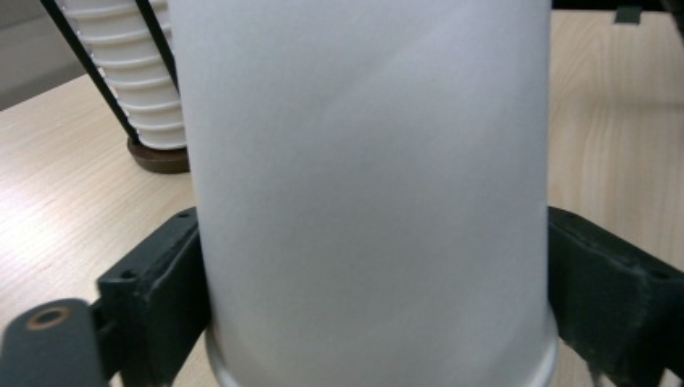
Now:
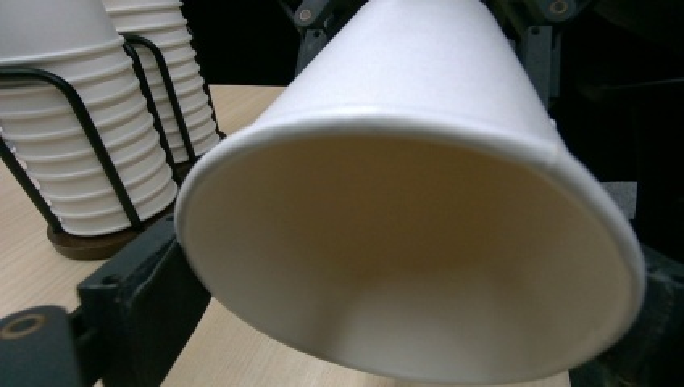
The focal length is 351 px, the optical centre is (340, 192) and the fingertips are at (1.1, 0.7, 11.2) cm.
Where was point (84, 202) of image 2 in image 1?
[156, 113]
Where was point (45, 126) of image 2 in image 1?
[115, 27]
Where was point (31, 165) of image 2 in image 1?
[107, 72]
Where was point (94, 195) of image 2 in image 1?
[164, 107]
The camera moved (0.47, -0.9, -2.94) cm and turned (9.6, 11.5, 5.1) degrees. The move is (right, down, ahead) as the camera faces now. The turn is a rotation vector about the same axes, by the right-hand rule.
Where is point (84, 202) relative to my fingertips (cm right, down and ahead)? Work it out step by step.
Match in image 1: (156, 113)
Lens distortion: small
With the camera's turn undone = (156, 113) rotated by (-9.6, -11.5, -5.1) degrees = (55, 188)
Parallax in x = 55 − 84 = -29 px
Pixels from centre = 55 − 340 = -285 px
Depth = (focal length × move right − pixels from centre × move ahead) ÷ parallax = (351 × 0.47 − (-285) × (-2.94)) ÷ (-29) = (164.97 − 837.9) ÷ (-29) = -672.93 ÷ (-29) = 23.2 cm
Right of the camera ≈ -17.1 cm
Down from the camera ≈ 0.6 cm
Offset = (right, down, depth) − fingertips = (-17.1, 0.6, 23.2) − (1.1, 0.7, 11.2) = (-18.2, -0.1, 12.0) cm
If I closed now, would that point be between the fingertips? no
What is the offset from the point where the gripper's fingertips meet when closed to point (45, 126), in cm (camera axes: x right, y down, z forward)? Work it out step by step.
Match in image 1: (115, 27)
Lens distortion: small
With the camera's turn undone = (115, 27) rotated by (-9.6, -11.5, -5.1) degrees = (5, 99)
Parallax in x = 5 − 45 = -40 px
Pixels from centre = 5 − 340 = -335 px
Depth = (focal length × move right − pixels from centre × move ahead) ÷ parallax = (351 × 0.47 − (-335) × (-2.94)) ÷ (-40) = (164.97 − 984.9) ÷ (-40) = -819.93 ÷ (-40) = 20.5 cm
Right of the camera ≈ -17.4 cm
Down from the camera ≈ -3.9 cm
Offset = (right, down, depth) − fingertips = (-17.4, -3.9, 20.5) − (1.1, 0.7, 11.2) = (-18.5, -4.6, 9.3) cm
If I closed now, would that point be between the fingertips? no
